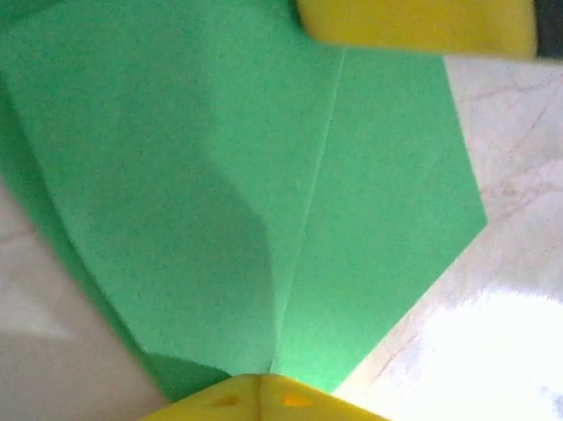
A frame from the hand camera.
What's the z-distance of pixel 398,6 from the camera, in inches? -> That's 3 inches.
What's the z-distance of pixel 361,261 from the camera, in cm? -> Roughly 11 centimetres from the viewpoint.
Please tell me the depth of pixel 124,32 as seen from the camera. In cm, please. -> I'd say 7 centimetres.
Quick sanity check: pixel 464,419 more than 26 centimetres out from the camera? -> no
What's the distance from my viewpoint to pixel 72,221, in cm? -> Roughly 7 centimetres from the viewpoint.
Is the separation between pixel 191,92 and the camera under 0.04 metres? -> no
